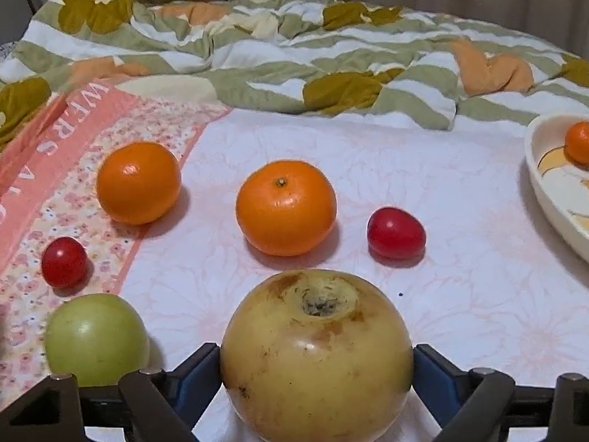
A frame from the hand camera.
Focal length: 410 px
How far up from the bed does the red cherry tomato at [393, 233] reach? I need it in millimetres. 24
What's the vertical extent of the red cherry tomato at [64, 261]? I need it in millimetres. 24
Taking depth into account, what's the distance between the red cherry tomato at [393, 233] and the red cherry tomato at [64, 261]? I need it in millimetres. 197
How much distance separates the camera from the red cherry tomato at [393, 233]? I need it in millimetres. 228
